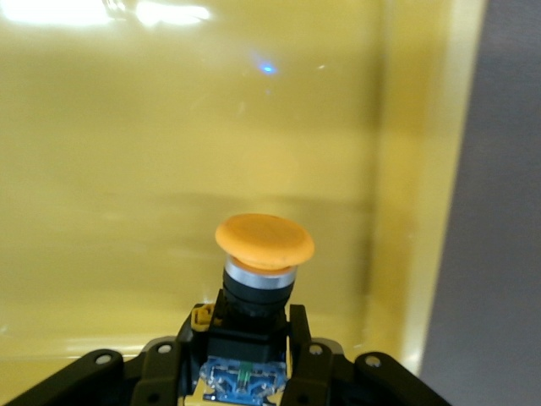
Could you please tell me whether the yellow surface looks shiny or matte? Shiny
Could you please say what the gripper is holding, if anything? It is holding a push button with a rounded orange top.
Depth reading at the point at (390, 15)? 5.4 in
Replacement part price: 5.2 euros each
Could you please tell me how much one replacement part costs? 5.2 euros
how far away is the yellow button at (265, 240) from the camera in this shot 4.9 in
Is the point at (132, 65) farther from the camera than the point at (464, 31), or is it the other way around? the point at (132, 65)
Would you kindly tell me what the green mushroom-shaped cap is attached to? The cap is orange, not green.
